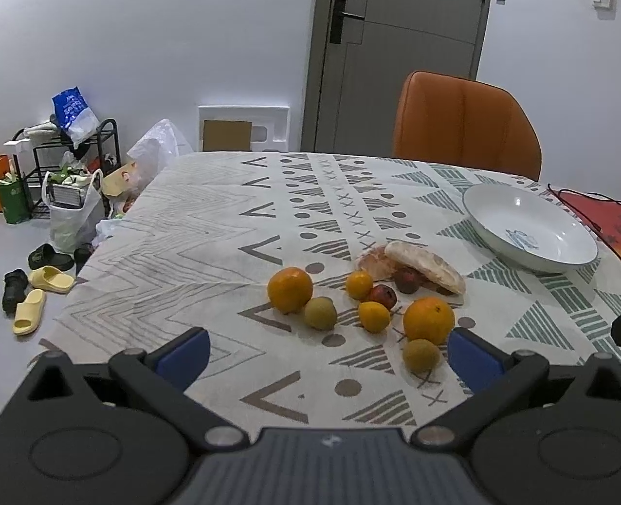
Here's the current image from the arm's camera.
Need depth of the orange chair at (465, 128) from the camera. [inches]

34.0 inches

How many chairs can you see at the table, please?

There is one chair visible at the table.

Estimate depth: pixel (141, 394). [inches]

2.8 inches

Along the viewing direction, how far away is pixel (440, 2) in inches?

54.9 inches

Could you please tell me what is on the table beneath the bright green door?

The door is actually grey rather than bright green, and it stands behind the table rather than over it.

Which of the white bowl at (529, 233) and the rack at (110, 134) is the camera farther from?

the rack

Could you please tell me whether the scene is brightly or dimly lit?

The scene is brightly and fairly evenly lit.

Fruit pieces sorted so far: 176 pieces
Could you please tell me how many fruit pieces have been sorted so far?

So far, 176 pieces of fruit have been sorted.

